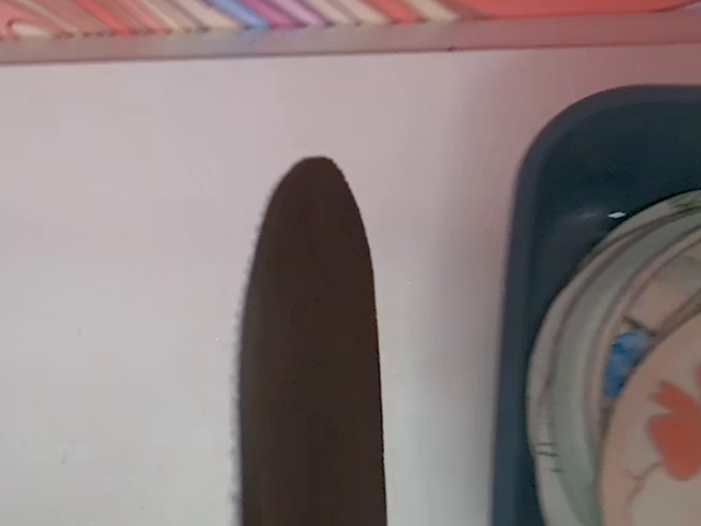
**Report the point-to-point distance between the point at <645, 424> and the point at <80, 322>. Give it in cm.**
~27.2 cm

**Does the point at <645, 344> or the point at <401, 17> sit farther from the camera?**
the point at <401, 17>

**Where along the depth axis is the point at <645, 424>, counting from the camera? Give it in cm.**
~27.2 cm

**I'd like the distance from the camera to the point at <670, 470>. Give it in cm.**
~26.3 cm

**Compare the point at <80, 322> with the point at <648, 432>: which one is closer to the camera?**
the point at <648, 432>

